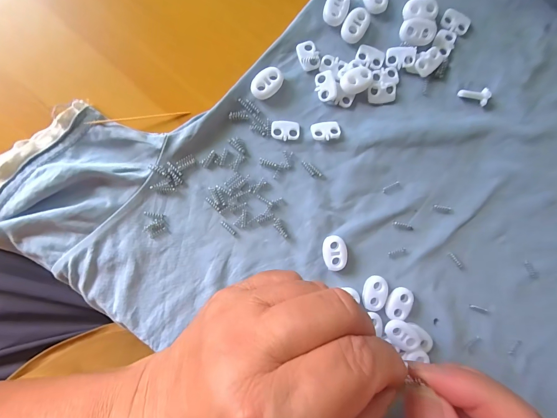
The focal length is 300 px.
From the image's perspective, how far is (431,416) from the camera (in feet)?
0.39

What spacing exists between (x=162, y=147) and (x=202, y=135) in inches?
1.02

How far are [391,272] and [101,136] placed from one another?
205 millimetres

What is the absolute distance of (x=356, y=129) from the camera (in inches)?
7.77

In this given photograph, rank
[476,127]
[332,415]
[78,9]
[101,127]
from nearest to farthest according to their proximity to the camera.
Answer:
[332,415] → [101,127] → [476,127] → [78,9]

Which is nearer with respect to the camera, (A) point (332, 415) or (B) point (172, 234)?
(A) point (332, 415)

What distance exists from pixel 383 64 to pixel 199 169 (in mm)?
140

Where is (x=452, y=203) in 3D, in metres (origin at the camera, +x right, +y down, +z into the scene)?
(0.116, -0.004, 0.201)

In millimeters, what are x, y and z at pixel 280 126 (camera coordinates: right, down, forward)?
(1, -53, 193)

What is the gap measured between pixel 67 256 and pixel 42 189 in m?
0.04

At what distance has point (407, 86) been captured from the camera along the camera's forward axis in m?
0.20

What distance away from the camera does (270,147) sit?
19.6 cm

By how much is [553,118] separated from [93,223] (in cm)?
31.2

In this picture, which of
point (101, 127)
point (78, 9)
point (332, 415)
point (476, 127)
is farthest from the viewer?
point (78, 9)

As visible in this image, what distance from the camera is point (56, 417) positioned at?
125 mm

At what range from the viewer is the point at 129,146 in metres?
0.19

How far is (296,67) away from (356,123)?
0.175 ft

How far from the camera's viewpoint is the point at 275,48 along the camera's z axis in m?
0.19

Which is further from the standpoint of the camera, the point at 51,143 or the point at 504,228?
the point at 504,228

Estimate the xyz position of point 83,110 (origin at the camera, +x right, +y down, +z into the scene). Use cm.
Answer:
(-11.9, -6.0, 17.9)

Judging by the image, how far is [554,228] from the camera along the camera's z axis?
8.12 inches

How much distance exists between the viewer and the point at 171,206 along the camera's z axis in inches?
7.48
